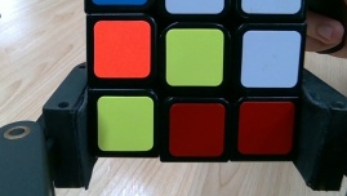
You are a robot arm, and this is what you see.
How far does the camera sit from the cube at pixel x=196, y=49? Measure in millimetres. Answer in a sentence.

The cube at pixel x=196, y=49 has a depth from the camera of 77 mm.

How much distance separates the camera from the spot at pixel x=329, y=51? Measure in millimetres. Answer in a sentence.

Relative to the camera, the spot at pixel x=329, y=51 sits at a depth of 235 mm.

Please tell me the depth of the spot at pixel x=172, y=135 as seen from the camera. Measure in millimetres. Answer in a sentence.

The distance from the camera to the spot at pixel x=172, y=135 comes out to 82 mm.

I want to know how far the cube at pixel x=196, y=49 is from the spot at pixel x=172, y=135. Measure in millimetres. Answer in a sentence.

Going straight from the cube at pixel x=196, y=49 to the spot at pixel x=172, y=135 covers 26 mm.

